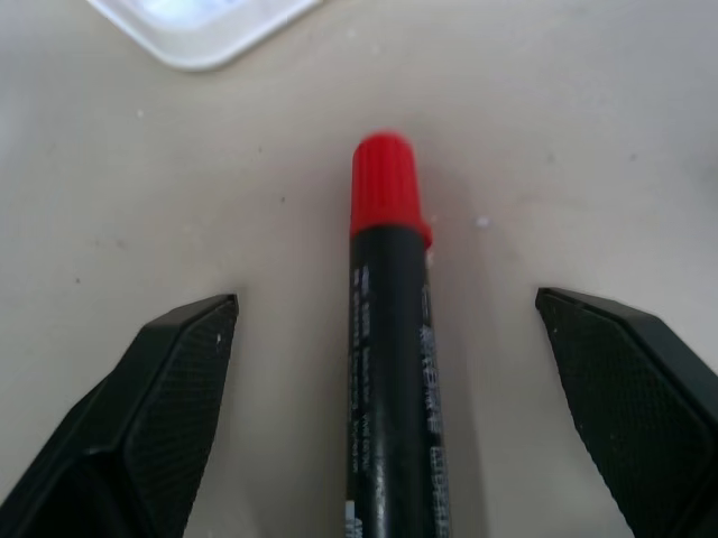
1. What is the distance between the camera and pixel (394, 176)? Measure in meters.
0.102
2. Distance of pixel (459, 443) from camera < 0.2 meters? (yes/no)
yes
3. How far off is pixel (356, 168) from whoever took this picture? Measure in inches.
4.2
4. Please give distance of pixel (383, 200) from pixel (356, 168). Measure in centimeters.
1.4
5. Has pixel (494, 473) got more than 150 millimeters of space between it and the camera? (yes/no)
no
